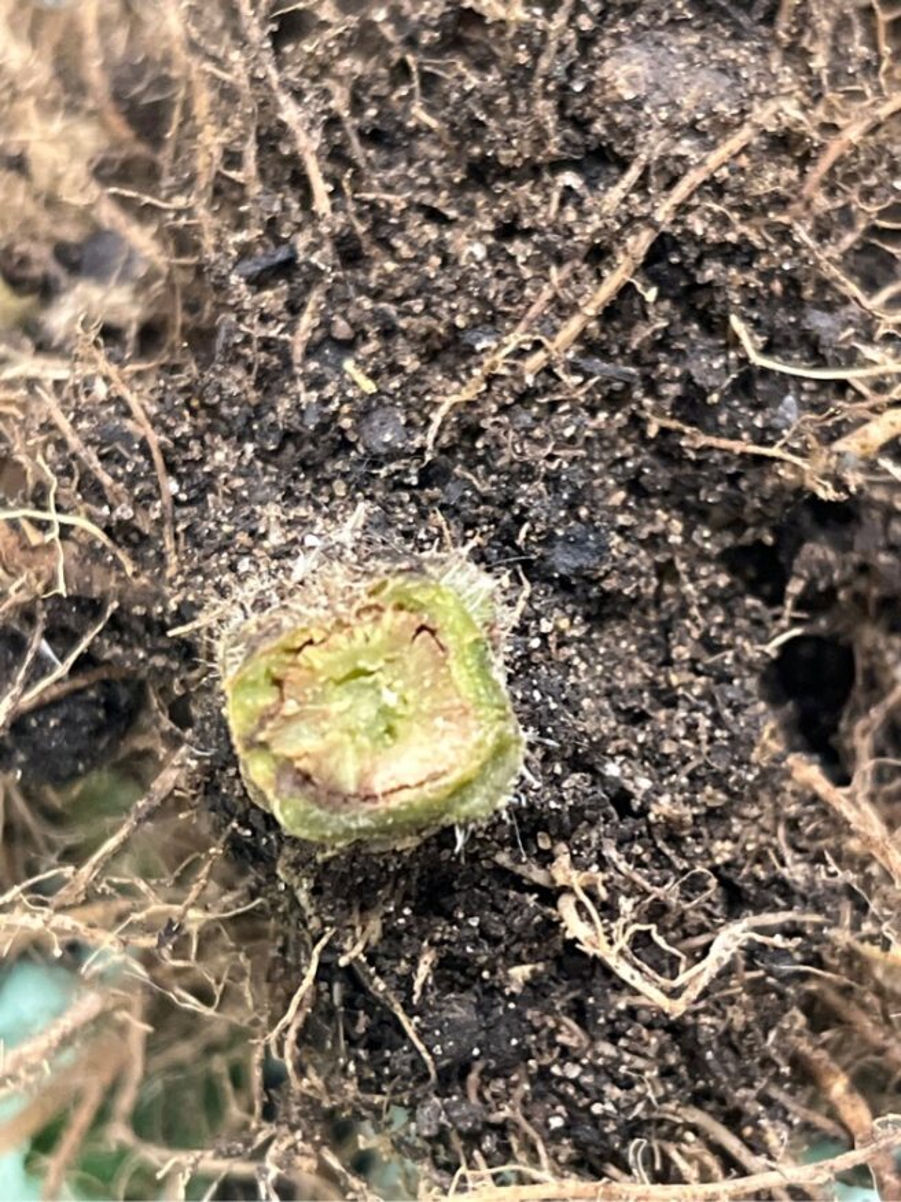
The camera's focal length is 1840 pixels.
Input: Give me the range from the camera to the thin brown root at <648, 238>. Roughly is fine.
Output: 3 inches
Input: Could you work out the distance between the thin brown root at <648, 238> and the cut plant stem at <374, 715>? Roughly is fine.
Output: 1 inch
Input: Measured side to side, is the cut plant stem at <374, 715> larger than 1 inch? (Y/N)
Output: N
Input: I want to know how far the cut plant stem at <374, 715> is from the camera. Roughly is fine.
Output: 3 inches
